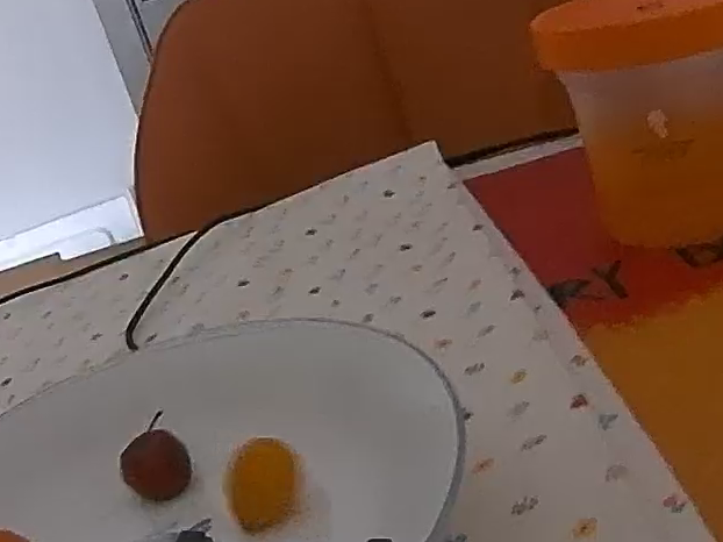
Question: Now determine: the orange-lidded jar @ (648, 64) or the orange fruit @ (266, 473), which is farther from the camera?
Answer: The orange-lidded jar.

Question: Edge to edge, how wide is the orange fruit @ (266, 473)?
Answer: Approximately 23 mm.

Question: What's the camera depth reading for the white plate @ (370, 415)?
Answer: Approximately 276 mm.

